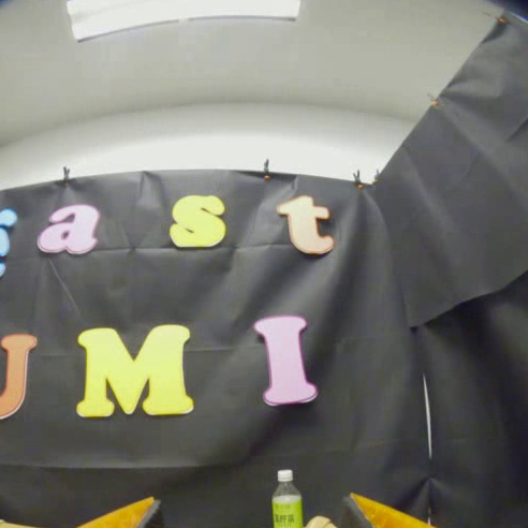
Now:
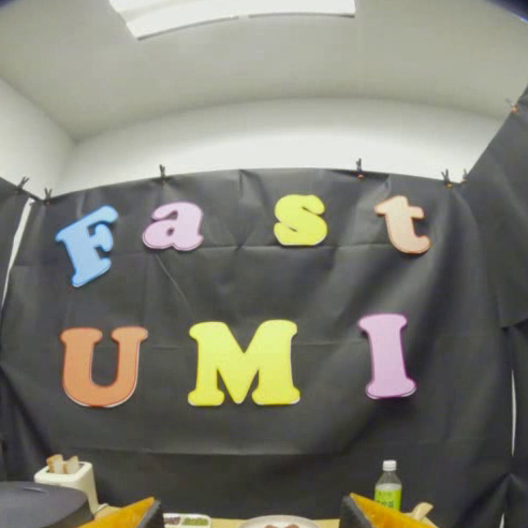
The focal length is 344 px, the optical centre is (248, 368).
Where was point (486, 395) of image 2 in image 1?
[397, 397]
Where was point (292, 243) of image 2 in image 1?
[188, 244]
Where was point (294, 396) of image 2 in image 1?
[187, 405]
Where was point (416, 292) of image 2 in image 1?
[318, 293]
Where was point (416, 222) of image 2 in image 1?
[321, 222]
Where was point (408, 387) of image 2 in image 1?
[308, 393]
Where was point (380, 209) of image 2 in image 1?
[283, 210]
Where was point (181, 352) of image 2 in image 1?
[70, 360]
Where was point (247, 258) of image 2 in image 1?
[140, 261]
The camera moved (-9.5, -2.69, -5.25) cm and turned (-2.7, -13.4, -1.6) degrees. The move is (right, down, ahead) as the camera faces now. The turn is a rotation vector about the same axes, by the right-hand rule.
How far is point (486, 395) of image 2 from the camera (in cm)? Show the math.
In image 1: (397, 397)
Lens distortion: too large to triangulate
Estimated depth ≈ 95.3 cm
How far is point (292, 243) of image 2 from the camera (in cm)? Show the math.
In image 1: (188, 244)
Lens distortion: too large to triangulate
Estimated depth ≈ 117.8 cm
